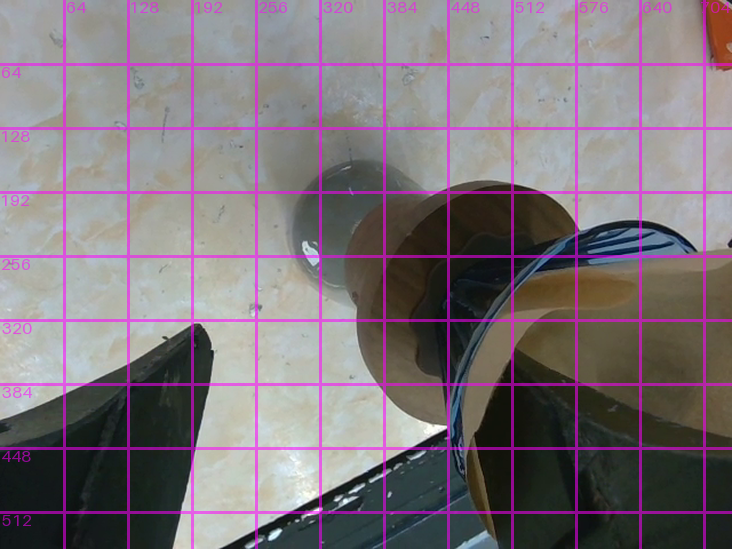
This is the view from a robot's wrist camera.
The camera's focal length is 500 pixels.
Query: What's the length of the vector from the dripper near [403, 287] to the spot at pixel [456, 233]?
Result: 2.7cm
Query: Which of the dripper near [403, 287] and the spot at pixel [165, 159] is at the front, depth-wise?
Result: the dripper near [403, 287]
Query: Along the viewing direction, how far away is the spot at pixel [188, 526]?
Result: 33.9cm
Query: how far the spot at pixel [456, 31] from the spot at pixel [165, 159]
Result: 19.1cm
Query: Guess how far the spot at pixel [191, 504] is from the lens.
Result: 33.5cm
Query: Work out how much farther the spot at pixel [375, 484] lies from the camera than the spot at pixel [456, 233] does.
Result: 21.6cm
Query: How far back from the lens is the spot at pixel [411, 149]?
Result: 31.8cm
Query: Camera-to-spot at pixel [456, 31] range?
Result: 30.6cm
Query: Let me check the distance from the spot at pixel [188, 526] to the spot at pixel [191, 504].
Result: 1.8cm
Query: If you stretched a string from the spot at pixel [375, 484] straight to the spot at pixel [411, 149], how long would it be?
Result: 25.8cm
